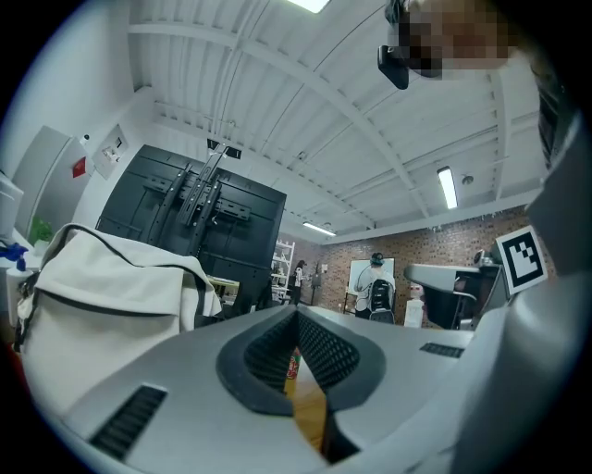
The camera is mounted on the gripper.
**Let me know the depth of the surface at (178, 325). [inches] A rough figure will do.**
6in

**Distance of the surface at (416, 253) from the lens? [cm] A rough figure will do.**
271cm

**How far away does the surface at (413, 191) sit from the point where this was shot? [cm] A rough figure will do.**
206cm

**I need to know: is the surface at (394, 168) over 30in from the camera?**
yes

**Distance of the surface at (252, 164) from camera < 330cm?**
yes

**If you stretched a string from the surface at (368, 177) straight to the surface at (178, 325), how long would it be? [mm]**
2924mm

